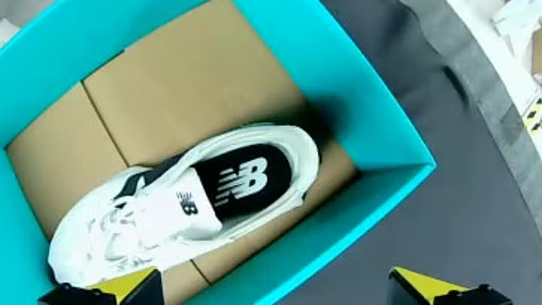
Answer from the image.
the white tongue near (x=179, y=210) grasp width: 43 mm
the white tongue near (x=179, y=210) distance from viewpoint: 231 mm
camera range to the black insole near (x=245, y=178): 291 mm
